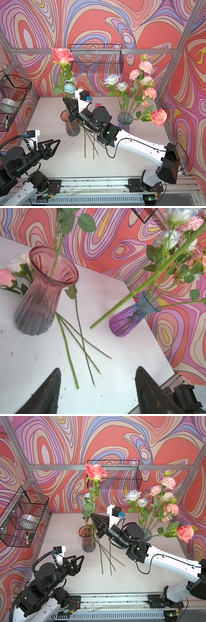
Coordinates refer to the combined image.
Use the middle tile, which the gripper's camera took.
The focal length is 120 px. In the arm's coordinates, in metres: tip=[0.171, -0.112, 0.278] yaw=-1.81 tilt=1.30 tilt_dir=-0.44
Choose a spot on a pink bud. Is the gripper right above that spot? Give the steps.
Pink bud: at (3, 277)
Where the gripper would land: (25, 410)
Gap right in the picture ~ -0.180 m
Gap up in the picture ~ 0.280 m
Picture right, in the arm's axes = (cos(yaw), sin(yaw)) = (cos(-1.81), sin(-1.81)) = (-0.237, -0.972)
Picture up, in the arm's axes = (-sin(yaw), cos(yaw)) = (0.972, -0.237)
Move = gap right * picture right + gap up * picture up = -0.180 * (-0.237, -0.972) + 0.280 * (0.972, -0.237) = (0.315, 0.109) m
Target = tip + move = (0.171, -0.112) + (0.315, 0.109) = (0.486, -0.003) m
Length of the move = sqrt(0.315**2 + 0.109**2) = 0.333 m
Lined up (within 0.02 m)? 0.333 >= 0.02, so no
